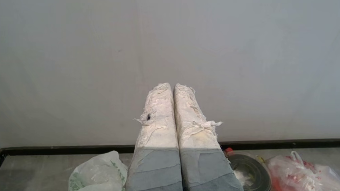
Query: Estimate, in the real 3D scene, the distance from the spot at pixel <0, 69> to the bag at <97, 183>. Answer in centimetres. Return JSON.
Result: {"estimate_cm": 44.7}
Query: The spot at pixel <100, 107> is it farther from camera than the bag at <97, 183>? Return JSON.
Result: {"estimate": true}
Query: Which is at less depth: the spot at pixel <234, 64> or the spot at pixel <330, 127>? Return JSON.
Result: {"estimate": "spot at pixel <234, 64>"}
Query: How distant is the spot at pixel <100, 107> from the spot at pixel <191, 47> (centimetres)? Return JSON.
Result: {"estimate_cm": 36.3}
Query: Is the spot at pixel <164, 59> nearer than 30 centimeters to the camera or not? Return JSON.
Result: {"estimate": false}
